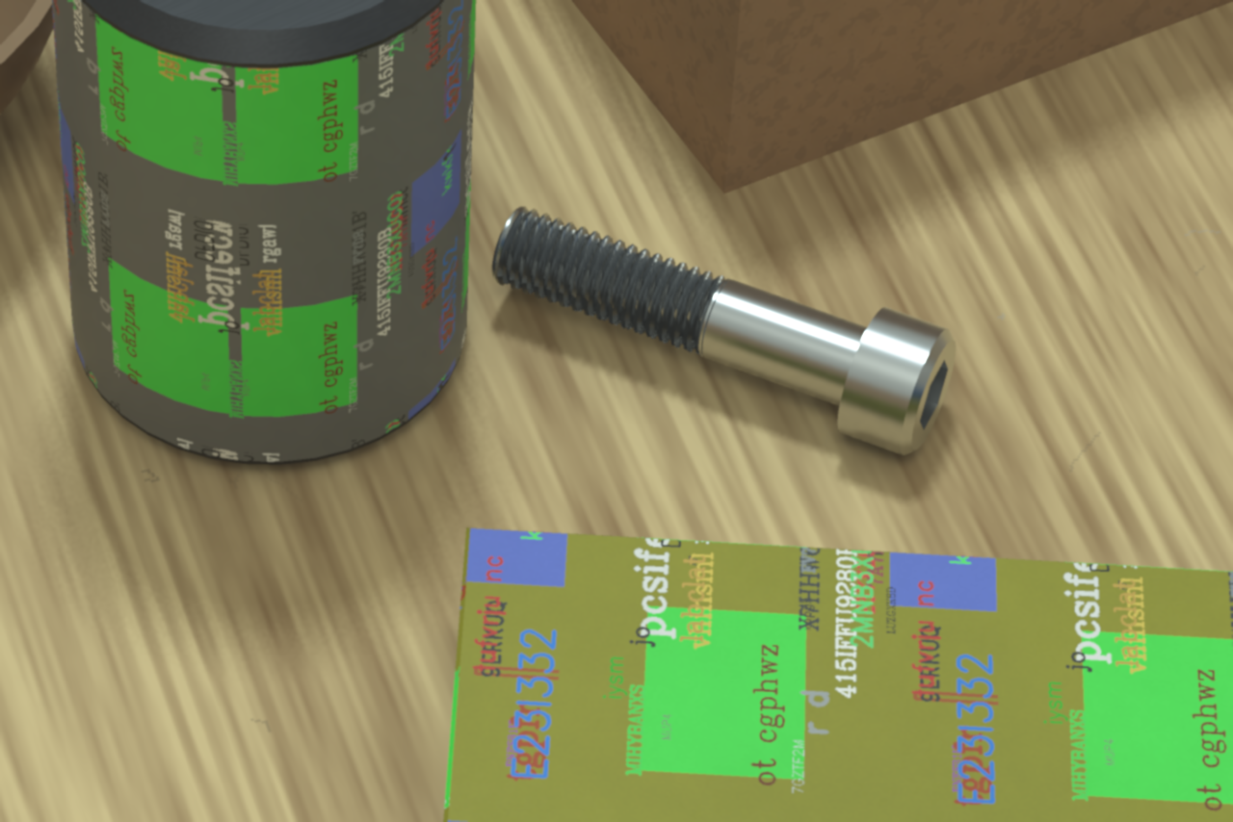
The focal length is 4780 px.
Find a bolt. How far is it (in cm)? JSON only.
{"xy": [741, 326], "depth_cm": 88.3}
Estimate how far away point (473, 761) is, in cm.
80.2
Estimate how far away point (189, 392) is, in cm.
86.3
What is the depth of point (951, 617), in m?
0.827
